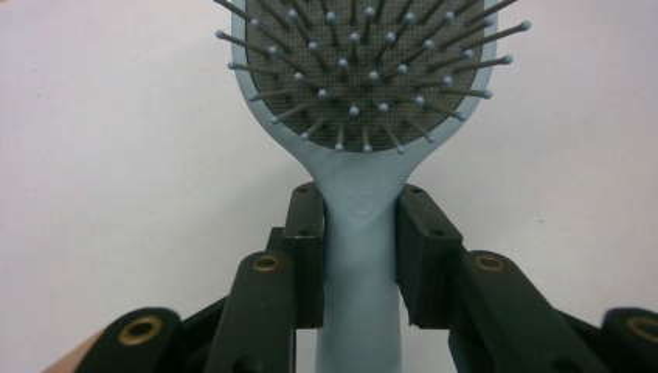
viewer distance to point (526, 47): 0.219 m
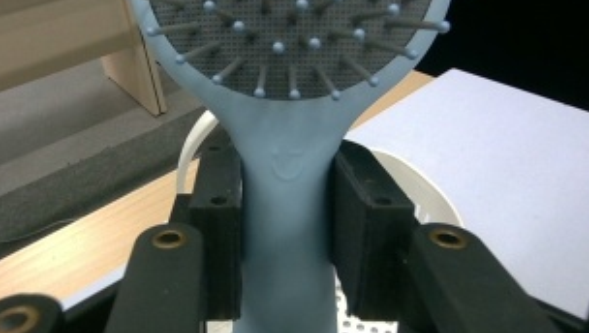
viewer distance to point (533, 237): 0.341 m
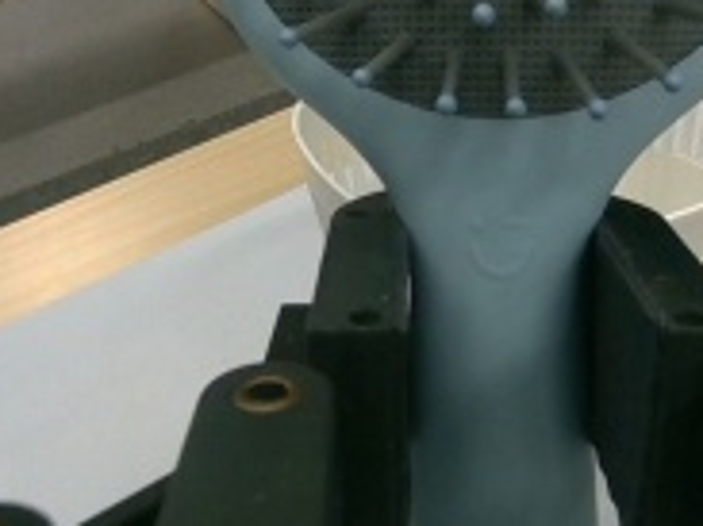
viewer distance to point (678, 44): 0.080 m
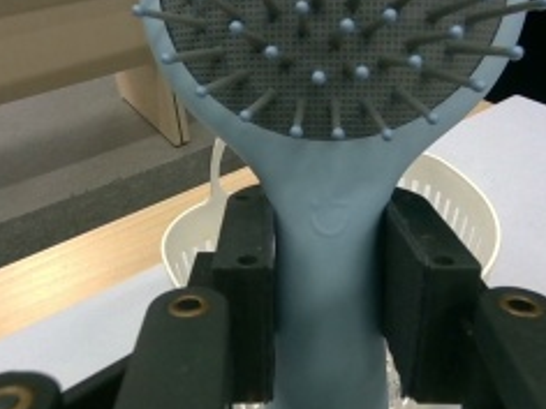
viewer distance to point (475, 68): 0.083 m
